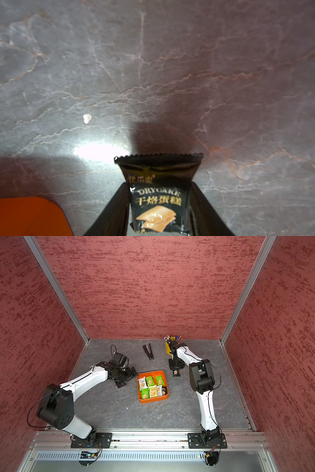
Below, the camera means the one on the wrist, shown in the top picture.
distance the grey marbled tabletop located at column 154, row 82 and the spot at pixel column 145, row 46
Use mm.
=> Approximately 20 millimetres
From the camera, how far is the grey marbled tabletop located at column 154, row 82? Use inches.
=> Approximately 3.3 inches
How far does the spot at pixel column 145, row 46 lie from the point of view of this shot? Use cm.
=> Approximately 7.7 centimetres
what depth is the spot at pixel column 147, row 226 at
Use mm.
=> Approximately 104 millimetres
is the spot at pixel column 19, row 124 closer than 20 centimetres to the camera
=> Yes
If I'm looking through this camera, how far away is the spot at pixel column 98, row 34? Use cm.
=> Approximately 7.5 centimetres
